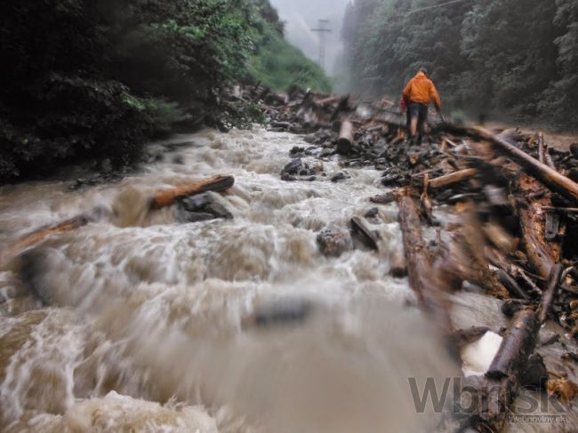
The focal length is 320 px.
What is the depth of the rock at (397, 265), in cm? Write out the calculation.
Edge pixels: (397, 250), (397, 277)
Real size ≈ 28.3 cm
Size in pixels = 277 - 250 = 27 px
Depth = focal length · real size / size in pixels = 320 · 28.3 / 27 = 335.4 cm
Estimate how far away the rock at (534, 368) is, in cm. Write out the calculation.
Edge pixels: (534, 352), (534, 390)
Real size ≈ 23.5 cm
Size in pixels = 390 - 352 = 38 px
Depth = focal length · real size / size in pixels = 320 · 23.5 / 38 = 197.9 cm
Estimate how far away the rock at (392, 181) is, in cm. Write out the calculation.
Edge pixels: (381, 182), (400, 177)
Real size ≈ 36.4 cm
Size in pixels = √((400 - 381)² + (182 - 177)²) = 20 px
Depth = focal length · real size / size in pixels = 320 · 36.4 / 20 = 582.4 cm
